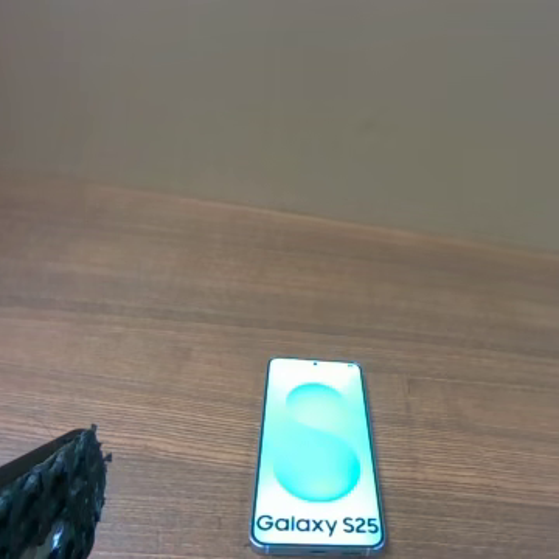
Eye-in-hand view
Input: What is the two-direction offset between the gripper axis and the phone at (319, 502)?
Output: left: 1.6 centimetres and down: 15.6 centimetres
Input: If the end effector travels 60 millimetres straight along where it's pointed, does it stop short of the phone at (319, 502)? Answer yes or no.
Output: yes
